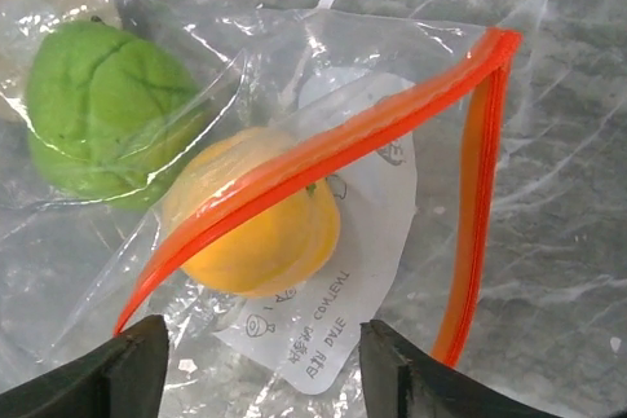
In reality, the green fruit at (107, 96) is 65 millimeters wide.
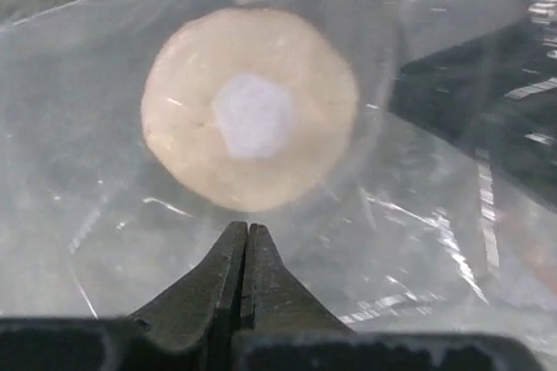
In reality, the whitish round slice at (250, 98) is 76 millimeters wide.
